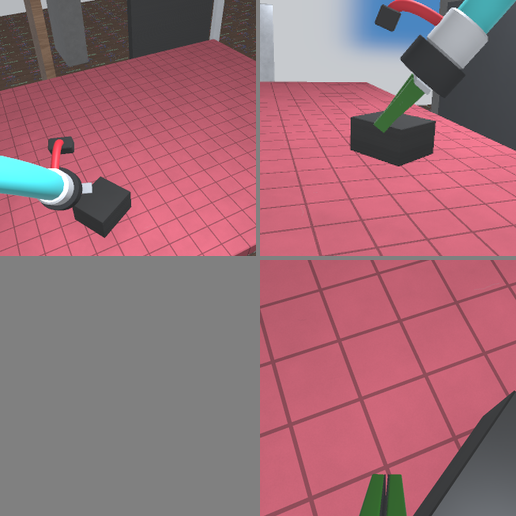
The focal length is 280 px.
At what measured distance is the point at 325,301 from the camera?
204 mm

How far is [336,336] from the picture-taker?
0.637ft

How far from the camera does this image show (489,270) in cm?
21.3

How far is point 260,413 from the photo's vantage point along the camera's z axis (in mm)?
177

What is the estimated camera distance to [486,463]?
116 mm

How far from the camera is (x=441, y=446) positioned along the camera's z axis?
168 millimetres

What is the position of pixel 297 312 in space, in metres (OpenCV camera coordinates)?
(-0.062, -0.053, 0.201)

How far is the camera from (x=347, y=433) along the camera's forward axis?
0.563 feet

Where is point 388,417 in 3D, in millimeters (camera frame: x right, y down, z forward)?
(1, 18, 175)

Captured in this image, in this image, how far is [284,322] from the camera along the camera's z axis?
0.650 feet

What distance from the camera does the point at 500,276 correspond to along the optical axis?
0.692 ft

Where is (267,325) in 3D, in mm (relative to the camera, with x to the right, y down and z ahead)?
(-81, -42, 197)

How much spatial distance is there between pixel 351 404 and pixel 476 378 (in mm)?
82
